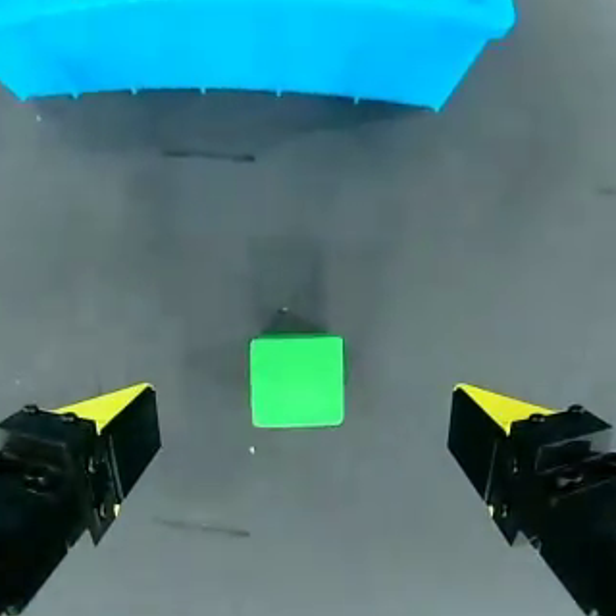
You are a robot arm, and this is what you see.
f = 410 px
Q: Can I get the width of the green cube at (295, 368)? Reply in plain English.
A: The breadth of the green cube at (295, 368) is about 28 mm.
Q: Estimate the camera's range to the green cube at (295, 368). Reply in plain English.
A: Relative to the camera, the green cube at (295, 368) sits at a depth of 121 mm.
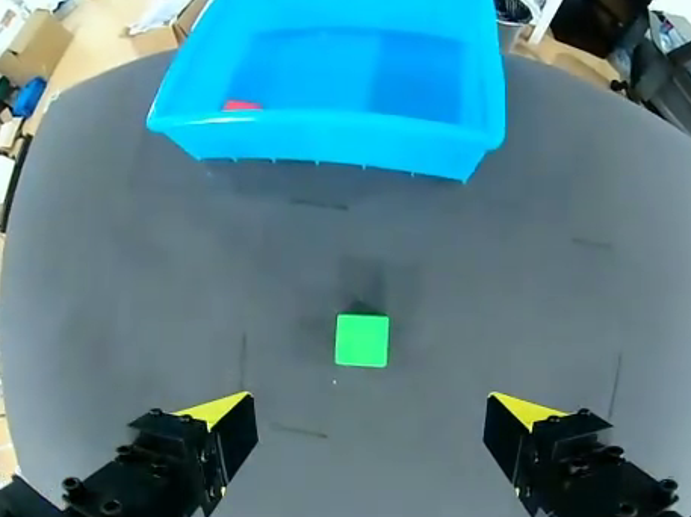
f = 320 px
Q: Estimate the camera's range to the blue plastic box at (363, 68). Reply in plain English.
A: Relative to the camera, the blue plastic box at (363, 68) sits at a depth of 219 mm.
